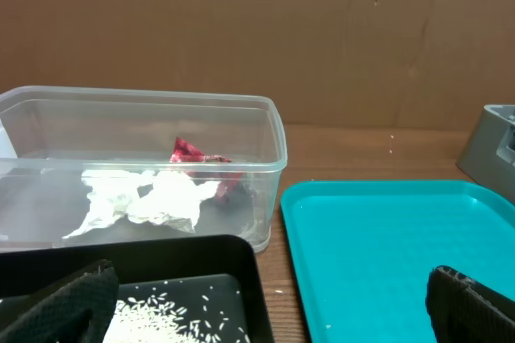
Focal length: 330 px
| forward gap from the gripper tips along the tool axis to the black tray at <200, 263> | 5.9in |
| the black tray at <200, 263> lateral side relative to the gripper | Left |
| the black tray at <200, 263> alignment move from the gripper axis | 2.6in to the left and 5.3in down |
